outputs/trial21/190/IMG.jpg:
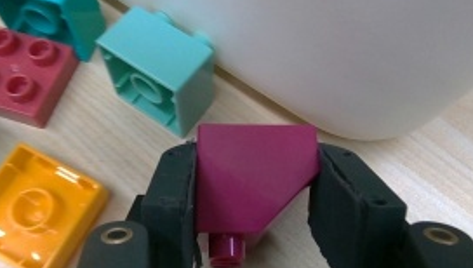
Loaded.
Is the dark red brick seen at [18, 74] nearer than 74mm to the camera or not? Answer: No.
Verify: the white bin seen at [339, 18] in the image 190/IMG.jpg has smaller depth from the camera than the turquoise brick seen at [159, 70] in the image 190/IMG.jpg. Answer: Yes.
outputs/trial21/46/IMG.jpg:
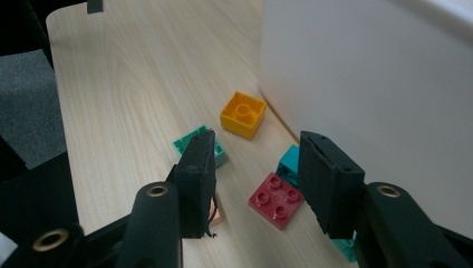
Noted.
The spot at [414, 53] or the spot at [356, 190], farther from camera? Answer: The spot at [414, 53].
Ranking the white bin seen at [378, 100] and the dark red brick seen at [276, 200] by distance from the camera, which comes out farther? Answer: The dark red brick.
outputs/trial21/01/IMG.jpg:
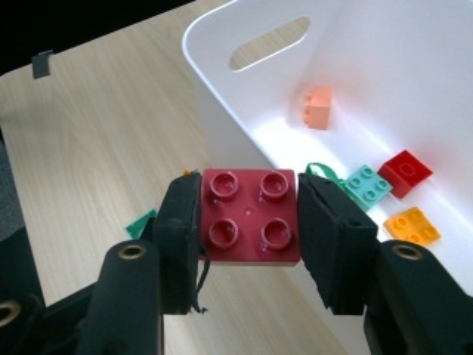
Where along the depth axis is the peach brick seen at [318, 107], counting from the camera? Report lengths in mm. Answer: Around 319mm.
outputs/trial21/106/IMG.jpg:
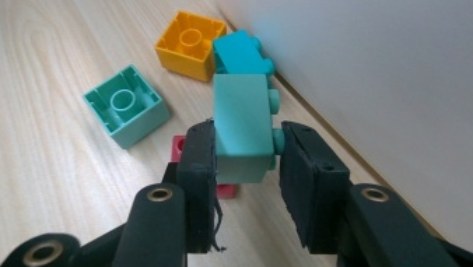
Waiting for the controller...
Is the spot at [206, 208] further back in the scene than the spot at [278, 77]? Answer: No.
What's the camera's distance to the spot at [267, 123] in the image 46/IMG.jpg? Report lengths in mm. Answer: Around 234mm.
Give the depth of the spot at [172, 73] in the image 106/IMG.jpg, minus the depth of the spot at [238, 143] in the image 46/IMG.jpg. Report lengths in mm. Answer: -34mm.
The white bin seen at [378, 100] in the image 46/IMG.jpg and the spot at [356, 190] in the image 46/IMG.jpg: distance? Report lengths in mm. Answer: Around 66mm.
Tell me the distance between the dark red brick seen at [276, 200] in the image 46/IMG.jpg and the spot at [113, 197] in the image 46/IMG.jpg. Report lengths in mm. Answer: Around 130mm.
